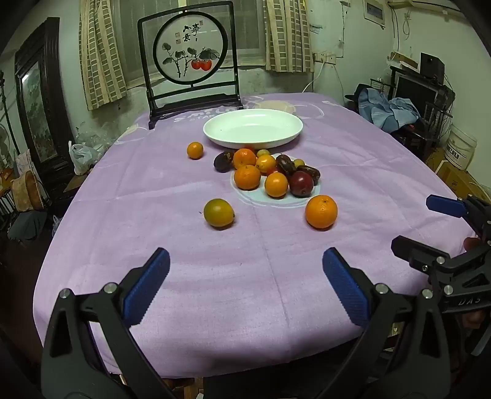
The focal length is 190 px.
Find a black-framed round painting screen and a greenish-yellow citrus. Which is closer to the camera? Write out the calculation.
Black-framed round painting screen: pixel (192, 61), depth ≈ 54.0 cm
Greenish-yellow citrus: pixel (218, 212), depth ≈ 24.2 cm
Compare the depths: 24.2 < 54.0
Closer to the camera: greenish-yellow citrus
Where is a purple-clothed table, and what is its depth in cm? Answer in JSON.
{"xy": [215, 276], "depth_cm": 19.7}
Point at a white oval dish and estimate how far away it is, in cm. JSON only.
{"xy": [253, 128], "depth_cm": 50.2}
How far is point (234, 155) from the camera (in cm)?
34.4
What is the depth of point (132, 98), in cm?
106.3
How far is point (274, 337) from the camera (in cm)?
13.9
